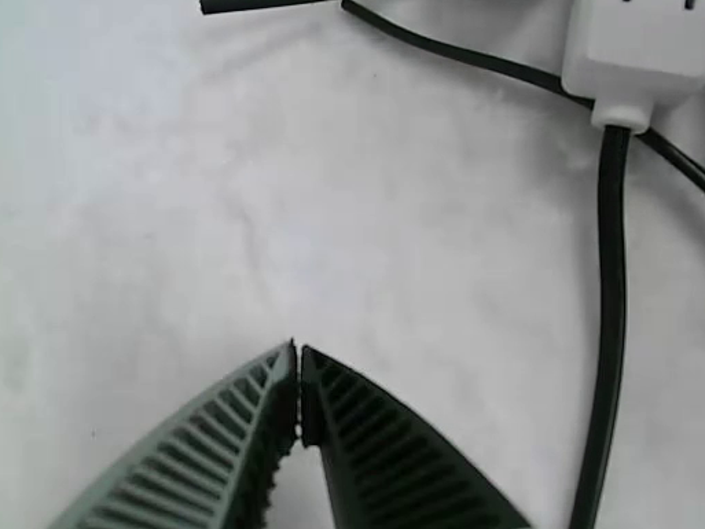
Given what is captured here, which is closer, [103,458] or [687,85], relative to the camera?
[687,85]

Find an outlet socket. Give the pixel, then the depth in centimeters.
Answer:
(657,2), 12.3 centimeters

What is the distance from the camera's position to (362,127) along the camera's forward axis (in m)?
0.15

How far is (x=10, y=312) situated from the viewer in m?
0.17

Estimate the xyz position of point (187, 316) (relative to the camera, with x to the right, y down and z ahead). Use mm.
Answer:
(-41, 13, 154)

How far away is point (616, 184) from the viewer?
13.1 cm

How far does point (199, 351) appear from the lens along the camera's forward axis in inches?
6.00

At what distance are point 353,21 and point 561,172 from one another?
0.06 metres

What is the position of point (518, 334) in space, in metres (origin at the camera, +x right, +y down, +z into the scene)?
(0.035, 0.015, 0.135)

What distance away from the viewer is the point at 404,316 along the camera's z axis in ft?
0.46

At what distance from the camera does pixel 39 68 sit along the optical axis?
7.00 inches

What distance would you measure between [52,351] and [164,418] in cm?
3.8

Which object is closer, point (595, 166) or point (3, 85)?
point (595, 166)

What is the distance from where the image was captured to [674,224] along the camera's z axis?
131mm

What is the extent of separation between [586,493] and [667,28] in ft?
0.30

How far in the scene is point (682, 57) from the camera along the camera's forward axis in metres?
0.12

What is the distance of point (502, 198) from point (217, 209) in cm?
6.9

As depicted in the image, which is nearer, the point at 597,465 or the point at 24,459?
the point at 597,465
